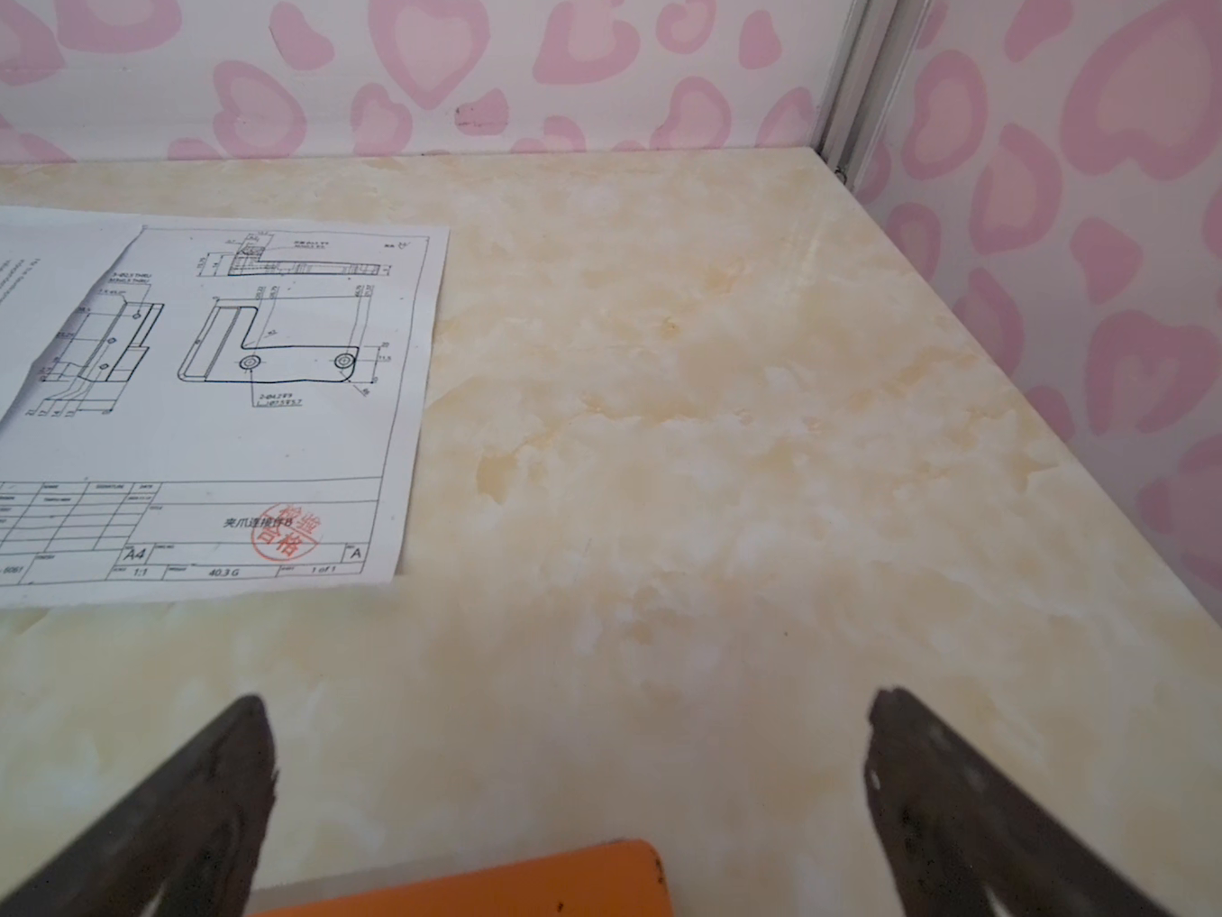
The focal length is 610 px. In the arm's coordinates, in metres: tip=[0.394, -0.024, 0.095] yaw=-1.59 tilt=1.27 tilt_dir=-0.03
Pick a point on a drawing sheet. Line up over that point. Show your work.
Drawing sheet: pixel (193, 460)
Where the gripper would land: (552, 846)
Offset right in the picture ~ -0.134 m
Offset up in the picture ~ 0.111 m
Picture right, in the arm's axes = (cos(yaw), sin(yaw)) = (cos(-1.59), sin(-1.59)) = (-0.019, -1.000)
Picture up, in the arm's axes = (-sin(yaw), cos(yaw)) = (1.000, -0.019)
Move = offset right * picture right + offset up * picture up = -0.134 * (-0.019, -1.000) + 0.111 * (1.000, -0.019) = (0.114, 0.132) m
Goal = tip + move = (0.394, -0.024) + (0.114, 0.132) = (0.508, 0.108) m
Length of the move = sqrt(0.114**2 + 0.132**2) = 0.174 m
Lined up before the move (within 0.02 m)? 0.174 >= 0.02, so no
